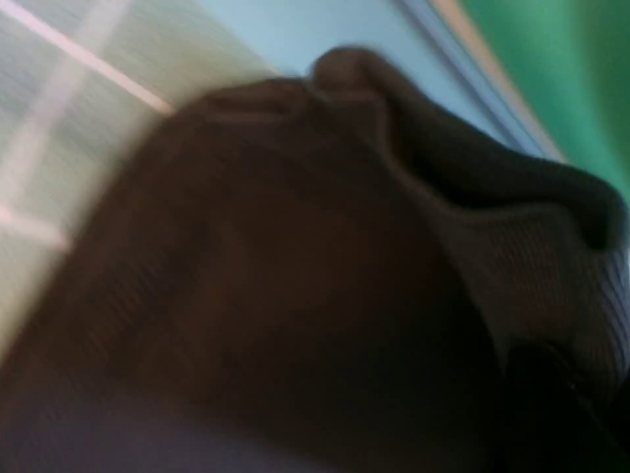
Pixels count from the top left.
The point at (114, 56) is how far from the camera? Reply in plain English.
Close to 144 mm.
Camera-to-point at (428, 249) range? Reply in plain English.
Depth: 162 mm.
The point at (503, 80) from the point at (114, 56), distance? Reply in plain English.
About 171 mm, straight-line.
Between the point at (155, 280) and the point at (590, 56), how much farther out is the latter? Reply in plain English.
That's about 94 mm.
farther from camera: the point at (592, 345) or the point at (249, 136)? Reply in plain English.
Looks like the point at (249, 136).
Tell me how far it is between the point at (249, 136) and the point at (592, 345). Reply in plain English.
They're about 100 mm apart.
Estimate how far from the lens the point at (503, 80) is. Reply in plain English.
253 mm or so.
